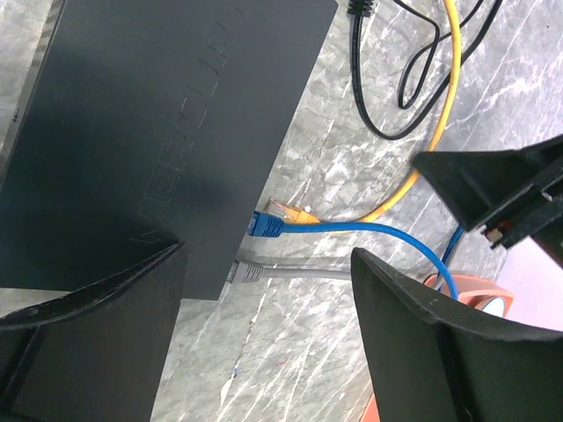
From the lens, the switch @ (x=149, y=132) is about 5.0 inches away.
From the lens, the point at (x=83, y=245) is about 4.9 inches away.
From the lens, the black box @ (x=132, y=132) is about 4.9 inches away.
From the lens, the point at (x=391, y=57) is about 9.5 inches away.
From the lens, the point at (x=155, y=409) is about 8.1 inches away.
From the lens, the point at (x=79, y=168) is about 4.6 inches away.
